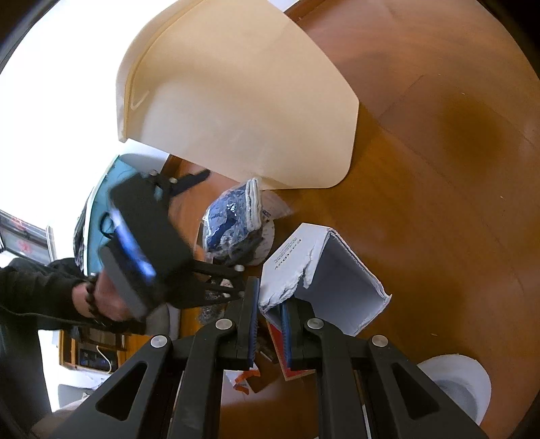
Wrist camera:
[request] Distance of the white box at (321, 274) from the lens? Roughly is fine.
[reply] 0.13m
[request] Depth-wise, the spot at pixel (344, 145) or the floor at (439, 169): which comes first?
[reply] the floor at (439, 169)
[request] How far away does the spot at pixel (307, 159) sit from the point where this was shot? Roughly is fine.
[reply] 0.21m
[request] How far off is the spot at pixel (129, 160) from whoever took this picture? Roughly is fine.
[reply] 0.91m
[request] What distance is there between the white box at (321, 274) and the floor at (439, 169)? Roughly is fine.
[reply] 0.17m
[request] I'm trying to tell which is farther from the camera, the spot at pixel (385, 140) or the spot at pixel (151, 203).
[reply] the spot at pixel (385, 140)
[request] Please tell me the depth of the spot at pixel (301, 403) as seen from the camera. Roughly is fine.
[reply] 0.18m
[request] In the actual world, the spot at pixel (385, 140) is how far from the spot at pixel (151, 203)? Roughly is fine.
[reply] 0.25m
